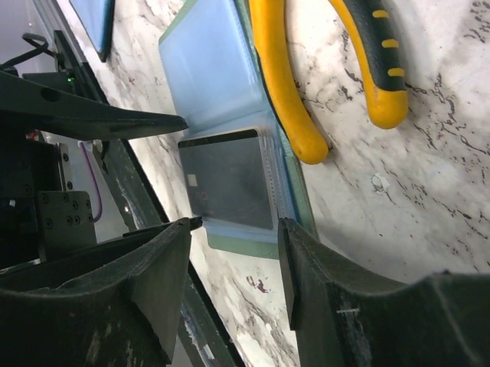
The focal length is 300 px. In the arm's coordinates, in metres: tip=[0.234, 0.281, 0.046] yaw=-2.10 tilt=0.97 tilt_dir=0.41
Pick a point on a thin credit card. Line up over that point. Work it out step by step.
Thin credit card: at (222, 164)
Spot straight below the gripper: (264, 213)
Gap right in the picture: about -0.034 m
Gap up in the picture: about 0.021 m
Picture right, in the arm's axes = (cos(yaw), sin(yaw)) = (cos(-2.10), sin(-2.10)) = (-0.505, -0.863)
Picture up, in the arm's axes = (-sin(yaw), cos(yaw)) = (0.863, -0.505)
Move = gap right * picture right + gap up * picture up = -0.034 * (-0.505, -0.863) + 0.021 * (0.863, -0.505) = (0.035, 0.019) m
Target = tip + move = (0.234, 0.281) + (0.035, 0.019) = (0.269, 0.300) m
Distance to move = sqrt(0.035^2 + 0.019^2) = 0.040 m
Lined up before moving (within 0.02 m)? 0.040 >= 0.02, so no
